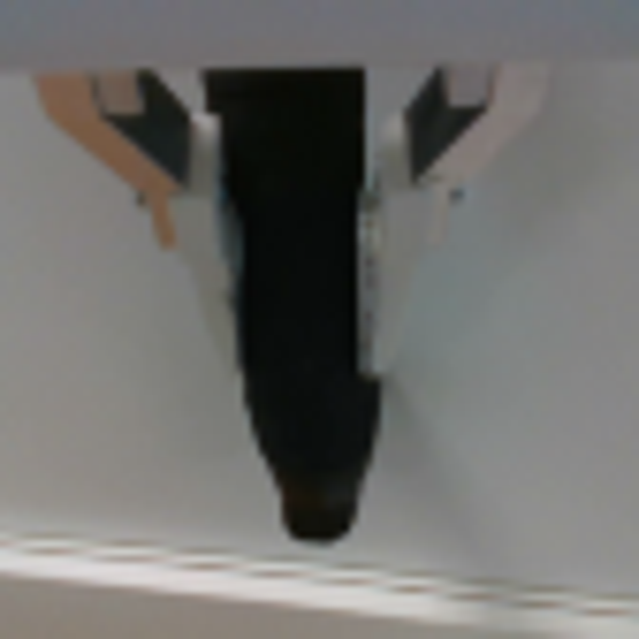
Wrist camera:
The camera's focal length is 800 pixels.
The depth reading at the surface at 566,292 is 264 mm.
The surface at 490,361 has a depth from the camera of 281 mm.
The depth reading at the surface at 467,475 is 313 mm.
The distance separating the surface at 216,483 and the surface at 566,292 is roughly 159 mm.
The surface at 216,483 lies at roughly 329 mm from the camera.
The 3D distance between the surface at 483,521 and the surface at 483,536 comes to 9 mm.
